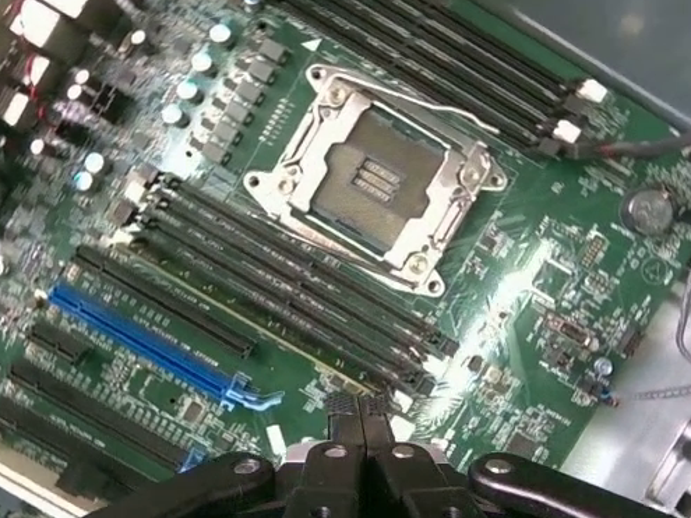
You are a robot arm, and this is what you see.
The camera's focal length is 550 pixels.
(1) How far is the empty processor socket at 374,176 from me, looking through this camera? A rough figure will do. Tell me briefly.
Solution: Around 25 cm.
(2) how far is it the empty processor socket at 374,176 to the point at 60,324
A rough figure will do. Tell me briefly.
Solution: I'd say 16 cm.
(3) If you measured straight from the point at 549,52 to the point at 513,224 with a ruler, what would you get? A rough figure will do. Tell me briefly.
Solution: Just about 8 cm.
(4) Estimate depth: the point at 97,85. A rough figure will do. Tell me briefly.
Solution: 24 cm.
